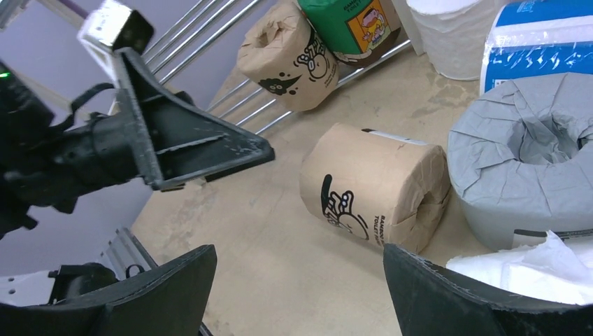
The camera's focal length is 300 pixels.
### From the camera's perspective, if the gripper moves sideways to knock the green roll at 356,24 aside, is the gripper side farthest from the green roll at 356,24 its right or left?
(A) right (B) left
B

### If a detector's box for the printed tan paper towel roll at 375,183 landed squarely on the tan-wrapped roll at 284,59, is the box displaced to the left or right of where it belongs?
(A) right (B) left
B

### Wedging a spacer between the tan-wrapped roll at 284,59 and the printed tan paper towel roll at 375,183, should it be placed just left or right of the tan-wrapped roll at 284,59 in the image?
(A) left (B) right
B

